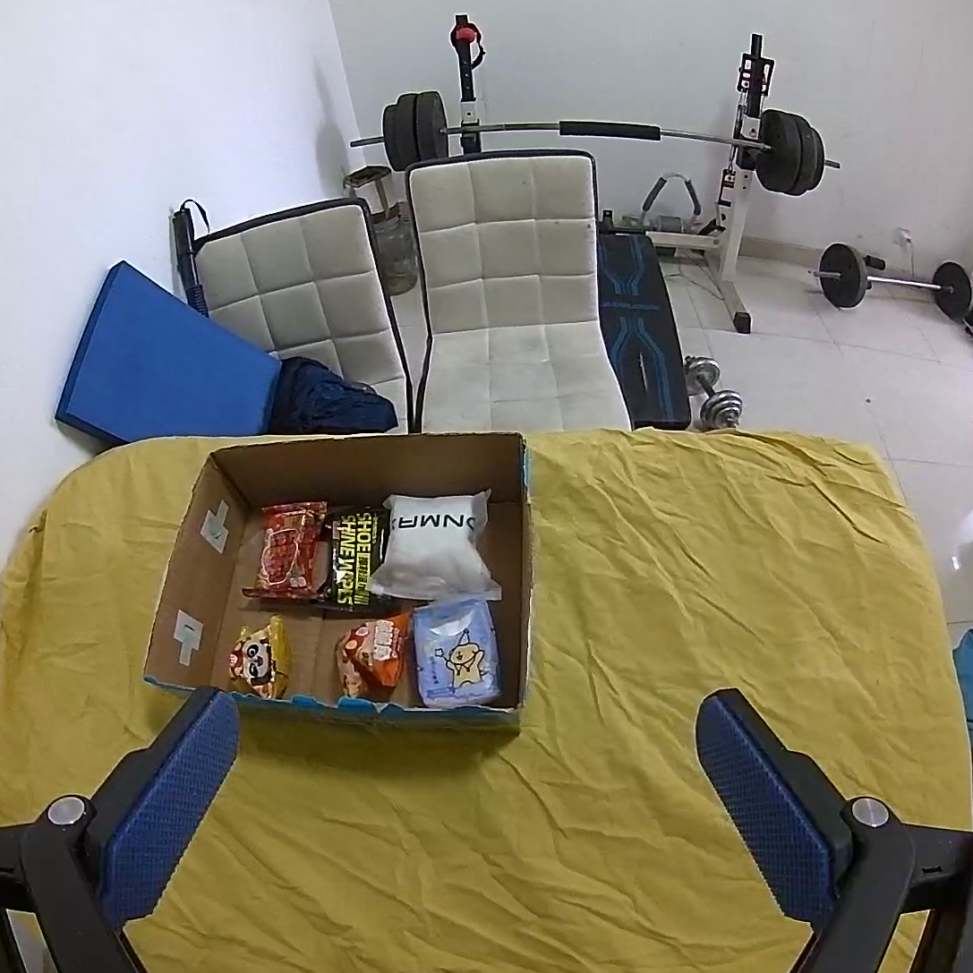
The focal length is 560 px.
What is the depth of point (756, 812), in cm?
8.3
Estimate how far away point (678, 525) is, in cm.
56.9
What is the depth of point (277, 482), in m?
0.570
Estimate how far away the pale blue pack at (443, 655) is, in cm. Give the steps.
Physical size ≈ 7.5 cm
Edges: (414, 658), (497, 650)
Size in pixels = √((497 - 414)² + (658 - 650)²) = 83 px
Depth = focal length · physical size / size in pixels = 560 · 7.5 / 83 = 50.6 cm
